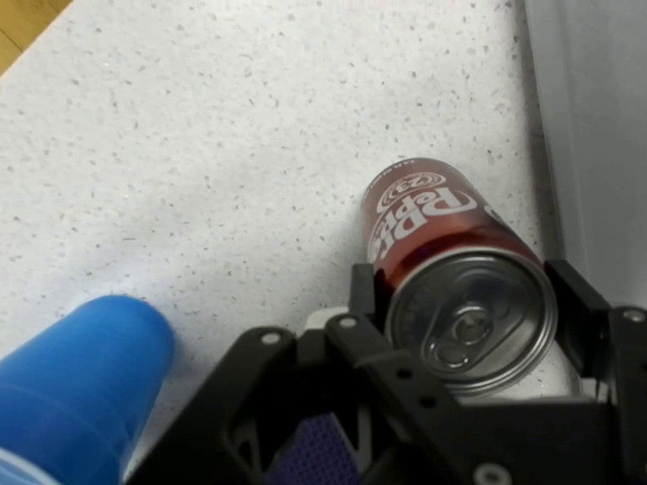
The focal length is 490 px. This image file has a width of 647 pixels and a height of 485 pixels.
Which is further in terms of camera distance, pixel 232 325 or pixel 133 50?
pixel 232 325

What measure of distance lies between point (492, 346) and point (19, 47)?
1236mm

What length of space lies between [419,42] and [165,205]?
0.147 meters

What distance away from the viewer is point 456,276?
5.65 inches

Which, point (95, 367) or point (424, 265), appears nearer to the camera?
point (424, 265)

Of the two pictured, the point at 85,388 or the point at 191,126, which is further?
the point at 191,126

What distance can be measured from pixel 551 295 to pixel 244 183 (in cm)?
15.7

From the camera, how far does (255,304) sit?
27.3 cm

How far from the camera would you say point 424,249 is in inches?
5.76

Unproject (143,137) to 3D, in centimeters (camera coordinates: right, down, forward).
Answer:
(-8.6, -5.0, 24.4)

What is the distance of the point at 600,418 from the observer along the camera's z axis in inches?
3.37

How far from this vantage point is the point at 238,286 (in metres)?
0.270

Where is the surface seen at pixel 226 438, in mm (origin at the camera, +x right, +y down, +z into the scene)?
(-17, 34, 87)

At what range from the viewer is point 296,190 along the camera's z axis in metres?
0.248

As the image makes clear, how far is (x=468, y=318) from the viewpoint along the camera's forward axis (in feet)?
0.488

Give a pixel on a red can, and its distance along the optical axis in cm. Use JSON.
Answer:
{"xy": [460, 279], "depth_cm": 14.4}

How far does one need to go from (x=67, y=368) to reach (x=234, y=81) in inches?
5.55

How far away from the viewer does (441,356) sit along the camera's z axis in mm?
153
